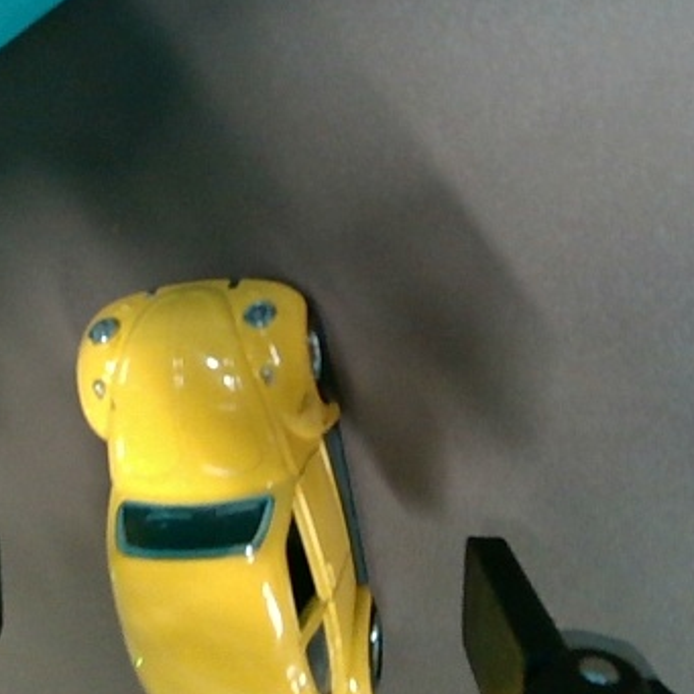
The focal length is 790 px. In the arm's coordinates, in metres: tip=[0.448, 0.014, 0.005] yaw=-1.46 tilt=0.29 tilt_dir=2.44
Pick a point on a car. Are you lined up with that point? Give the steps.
Car: pixel (206, 393)
Going straight down, the gripper lands at: (233, 579)
Error right in the image: about -0.002 m
Error up in the image: about 0.045 m
Image right, in the arm's axes = (cos(yaw), sin(yaw)) = (cos(-1.46), sin(-1.46)) = (0.111, -0.994)
Image up, in the arm's axes = (-sin(yaw), cos(yaw)) = (0.994, 0.111)
Move = error right * image right + error up * image up = -0.002 * (0.111, -0.994) + 0.045 * (0.994, 0.111) = (0.045, 0.007) m
Goal = tip + move = (0.448, 0.014) + (0.045, 0.007) = (0.493, 0.021) m
Length of the move = sqrt(0.045^2 + 0.007^2) = 0.046 m
Lined up (within 0.02 m)? 0.046 >= 0.02, so no
